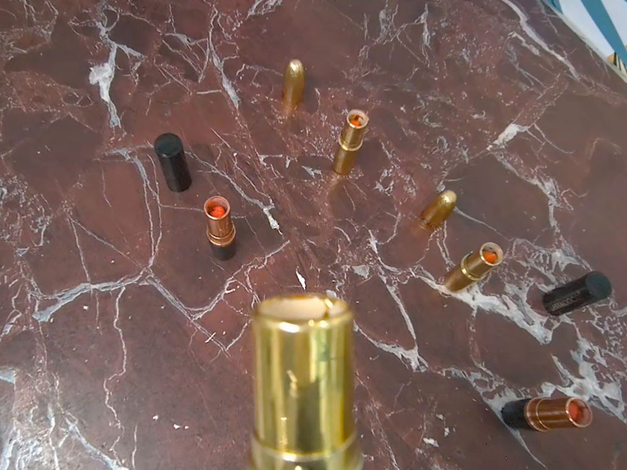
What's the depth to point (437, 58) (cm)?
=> 43.3
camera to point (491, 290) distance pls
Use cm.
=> 33.8
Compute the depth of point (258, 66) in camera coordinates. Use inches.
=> 15.6
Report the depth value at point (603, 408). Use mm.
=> 311
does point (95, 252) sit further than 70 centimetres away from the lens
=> No
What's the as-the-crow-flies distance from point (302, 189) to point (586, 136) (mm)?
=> 291
